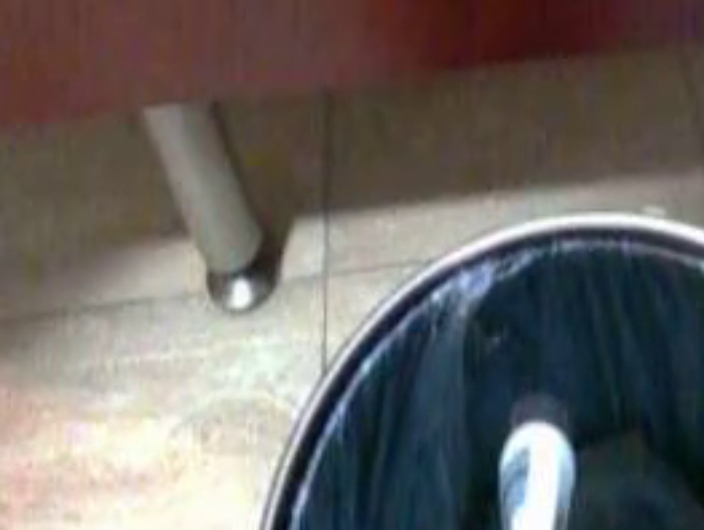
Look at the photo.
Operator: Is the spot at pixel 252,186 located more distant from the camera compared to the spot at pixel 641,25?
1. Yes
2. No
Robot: 1. Yes
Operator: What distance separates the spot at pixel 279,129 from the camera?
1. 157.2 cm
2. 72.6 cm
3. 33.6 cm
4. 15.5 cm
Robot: 2. 72.6 cm
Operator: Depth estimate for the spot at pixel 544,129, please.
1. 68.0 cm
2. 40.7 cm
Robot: 1. 68.0 cm
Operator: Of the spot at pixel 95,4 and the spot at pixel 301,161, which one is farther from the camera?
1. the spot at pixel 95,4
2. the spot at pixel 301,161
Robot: 2. the spot at pixel 301,161
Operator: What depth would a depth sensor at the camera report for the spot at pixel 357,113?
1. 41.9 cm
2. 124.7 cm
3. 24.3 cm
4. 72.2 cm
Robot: 4. 72.2 cm
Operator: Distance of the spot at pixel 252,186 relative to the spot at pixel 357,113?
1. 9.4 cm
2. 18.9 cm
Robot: 1. 9.4 cm
